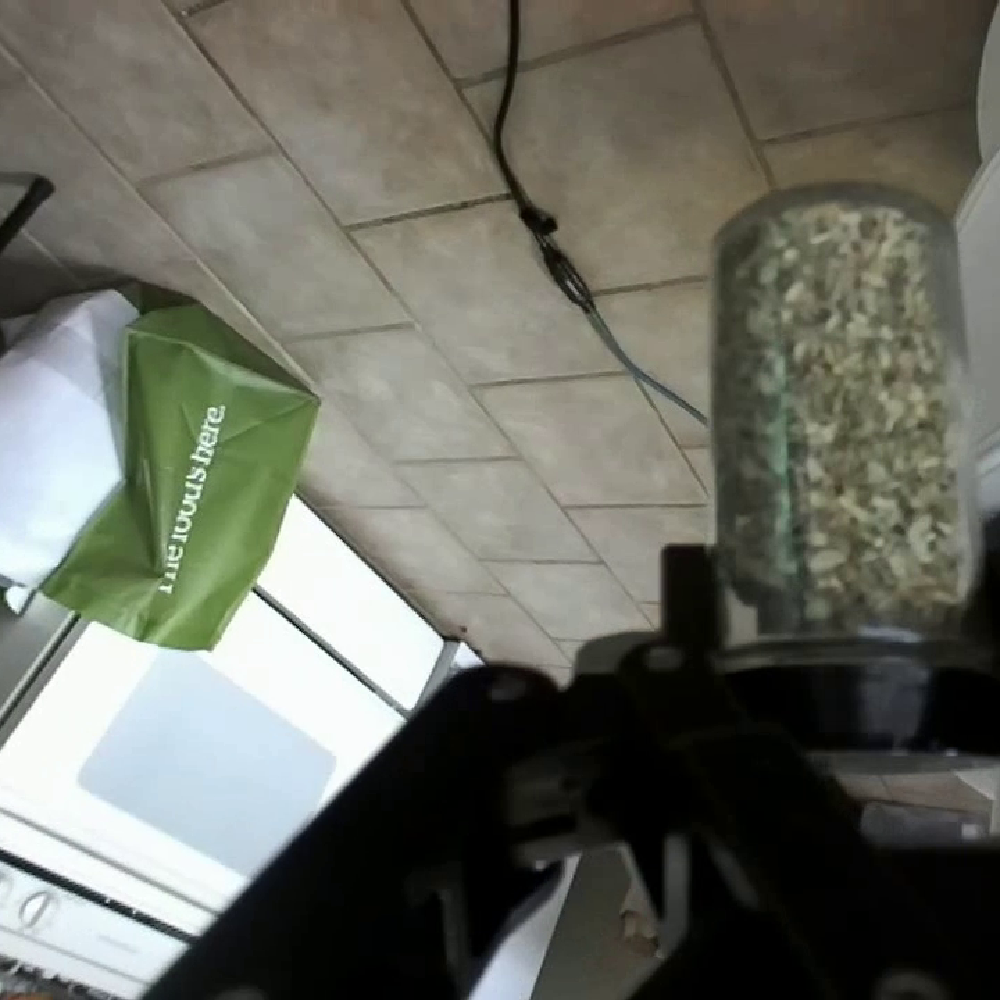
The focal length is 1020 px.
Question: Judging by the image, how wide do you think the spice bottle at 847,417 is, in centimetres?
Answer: I'd say 3.8 cm.

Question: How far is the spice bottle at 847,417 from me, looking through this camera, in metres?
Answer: 0.140 m or so.

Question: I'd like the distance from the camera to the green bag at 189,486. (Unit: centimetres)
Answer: 159.5 cm or so.

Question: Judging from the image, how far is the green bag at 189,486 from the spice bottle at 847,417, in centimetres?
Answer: About 163.9 cm, straight-line.

